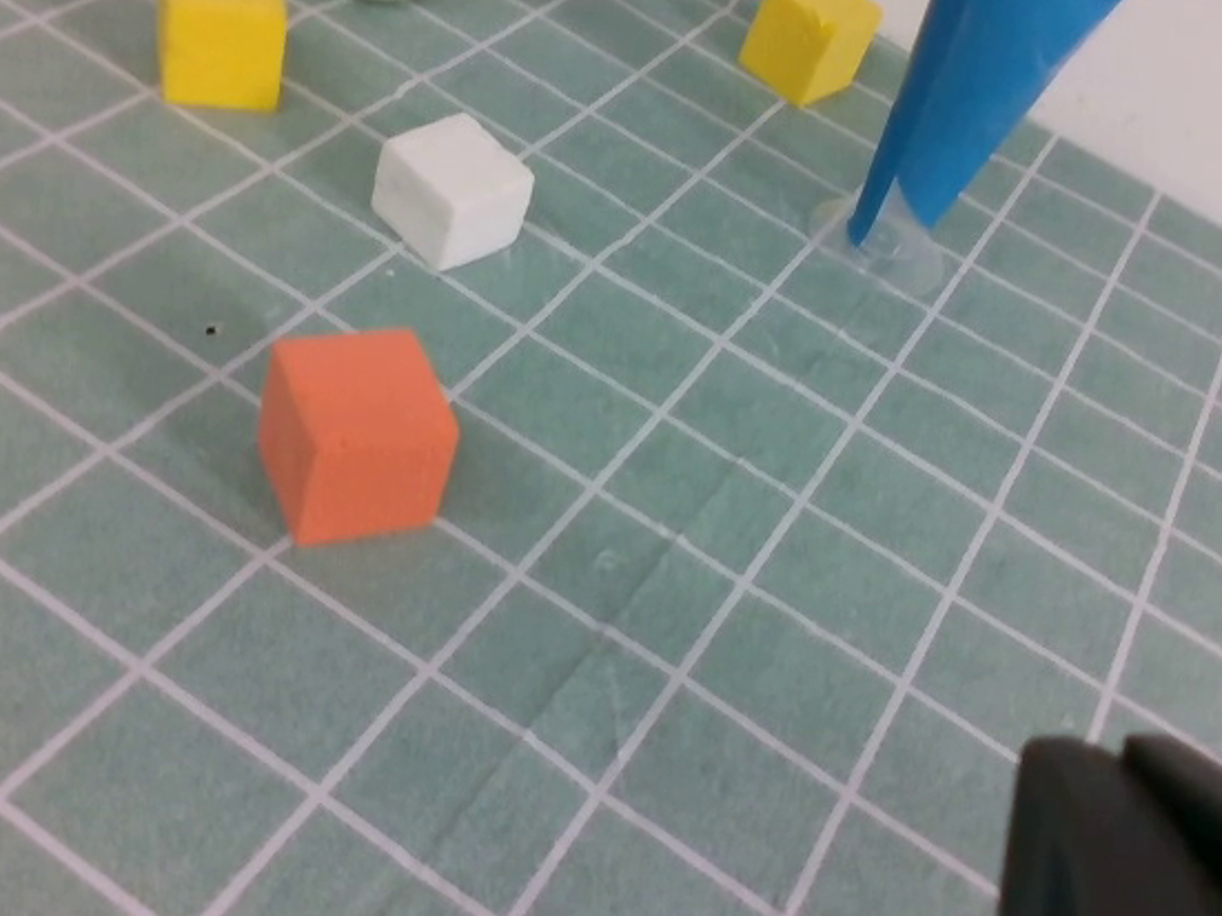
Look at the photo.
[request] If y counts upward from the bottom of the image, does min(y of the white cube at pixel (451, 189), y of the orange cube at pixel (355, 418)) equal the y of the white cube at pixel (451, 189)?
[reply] no
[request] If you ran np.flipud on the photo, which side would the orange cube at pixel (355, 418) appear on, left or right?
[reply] left
